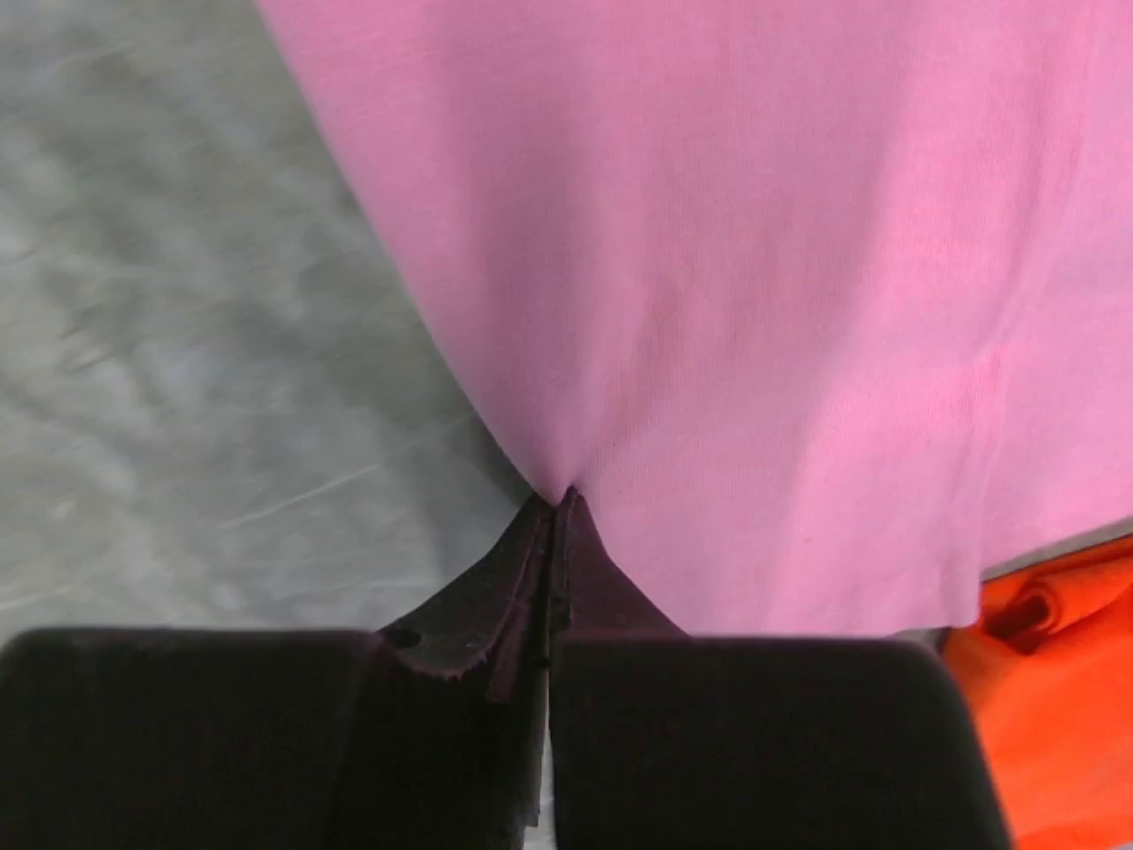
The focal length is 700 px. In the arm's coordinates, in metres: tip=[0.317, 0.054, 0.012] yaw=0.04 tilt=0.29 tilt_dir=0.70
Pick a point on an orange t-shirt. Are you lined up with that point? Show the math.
Orange t-shirt: at (1045, 663)
Going straight down, the gripper lands at: (556, 507)
Gap right in the image ≈ 0.137 m
Gap up in the image ≈ -0.073 m
Image right, in the arm's axes = (cos(yaw), sin(yaw)) = (cos(0.04), sin(0.04)) = (0.999, 0.040)
Image up, in the arm's axes = (-sin(yaw), cos(yaw)) = (-0.040, 0.999)
Move = gap right × image right + gap up × image up = 0.137 × (0.999, 0.040) + (-0.073) × (-0.040, 0.999) = (0.140, -0.067) m
Target = tip + move = (0.317, 0.054) + (0.140, -0.067) = (0.457, -0.013) m
Distance to move = √(0.140² + (-0.067)²) = 0.155 m
Lined up (within 0.02 m)? 0.155 ≥ 0.02, so no
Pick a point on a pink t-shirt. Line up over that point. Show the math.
Pink t-shirt: at (769, 273)
Going straight down, the gripper lands at: (556, 507)
Gap right in the image ≈ 0.039 m
Gap up in the image ≈ 0.051 m
Image right, in the arm's axes = (cos(yaw), sin(yaw)) = (cos(0.04), sin(0.04)) = (0.999, 0.040)
Image up, in the arm's axes = (-sin(yaw), cos(yaw)) = (-0.040, 0.999)
Move = gap right × image right + gap up × image up = 0.039 × (0.999, 0.040) + 0.051 × (-0.040, 0.999) = (0.037, 0.053) m
Target = tip + move = (0.317, 0.054) + (0.037, 0.053) = (0.354, 0.107) m
Distance to move = √(0.037² + 0.053²) = 0.065 m
Lined up before moving (within 0.02 m)? 0.065 ≥ 0.02, so no
